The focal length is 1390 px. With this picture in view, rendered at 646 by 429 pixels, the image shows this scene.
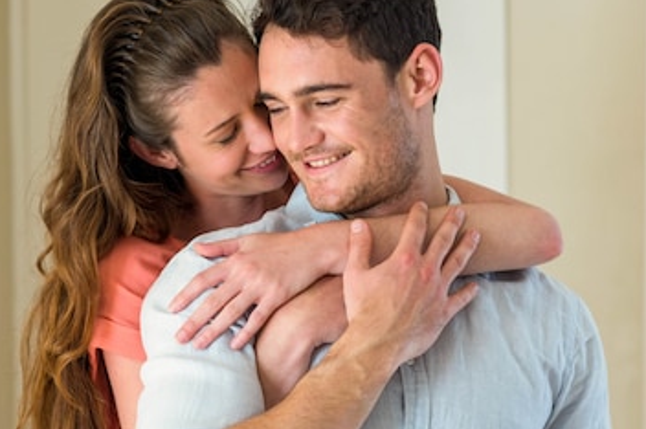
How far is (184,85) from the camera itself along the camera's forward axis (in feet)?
5.17

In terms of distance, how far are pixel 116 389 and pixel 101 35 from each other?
15.9 inches

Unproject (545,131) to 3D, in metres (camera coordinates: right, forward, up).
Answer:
(0.51, 3.13, 0.19)

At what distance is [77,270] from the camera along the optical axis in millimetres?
1589

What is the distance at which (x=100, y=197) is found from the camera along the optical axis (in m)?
1.62

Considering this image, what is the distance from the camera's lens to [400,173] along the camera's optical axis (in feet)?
4.73

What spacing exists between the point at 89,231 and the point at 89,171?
73 millimetres

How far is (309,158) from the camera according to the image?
140 centimetres

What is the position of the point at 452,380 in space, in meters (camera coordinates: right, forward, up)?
(0.13, 1.38, -0.17)

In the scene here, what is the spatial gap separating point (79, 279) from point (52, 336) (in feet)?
0.24

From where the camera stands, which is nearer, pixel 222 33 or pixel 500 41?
pixel 222 33

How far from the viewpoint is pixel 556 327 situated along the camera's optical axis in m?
1.46

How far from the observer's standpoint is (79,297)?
1567mm

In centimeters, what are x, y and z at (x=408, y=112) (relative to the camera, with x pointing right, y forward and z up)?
(9, 144, 11)

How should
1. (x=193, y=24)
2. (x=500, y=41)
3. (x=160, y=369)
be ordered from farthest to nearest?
(x=500, y=41)
(x=193, y=24)
(x=160, y=369)

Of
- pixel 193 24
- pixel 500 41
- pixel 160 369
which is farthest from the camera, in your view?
pixel 500 41

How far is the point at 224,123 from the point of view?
1.58 meters

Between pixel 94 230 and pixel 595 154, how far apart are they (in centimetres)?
176

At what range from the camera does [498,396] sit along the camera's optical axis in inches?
54.5

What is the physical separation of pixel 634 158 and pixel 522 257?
1.73m

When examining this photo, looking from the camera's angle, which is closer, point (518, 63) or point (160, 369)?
point (160, 369)

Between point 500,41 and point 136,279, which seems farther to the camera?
point 500,41

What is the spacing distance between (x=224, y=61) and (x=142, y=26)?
4.2 inches
